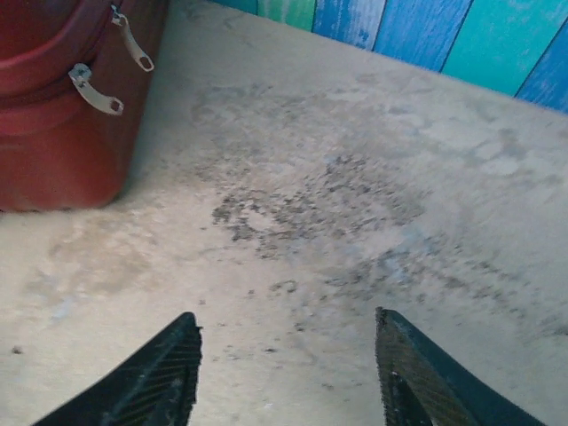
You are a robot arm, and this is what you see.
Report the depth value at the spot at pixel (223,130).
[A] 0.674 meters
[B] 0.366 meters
[B]
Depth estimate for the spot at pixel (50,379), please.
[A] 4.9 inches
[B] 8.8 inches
[B]
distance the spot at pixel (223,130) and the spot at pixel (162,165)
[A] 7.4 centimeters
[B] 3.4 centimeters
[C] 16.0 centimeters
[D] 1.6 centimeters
[A]
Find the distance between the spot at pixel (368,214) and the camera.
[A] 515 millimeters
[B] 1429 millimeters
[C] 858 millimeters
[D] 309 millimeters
[D]
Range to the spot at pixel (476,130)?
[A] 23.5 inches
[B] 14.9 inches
[B]
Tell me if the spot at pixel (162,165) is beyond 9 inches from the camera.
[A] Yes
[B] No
[A]
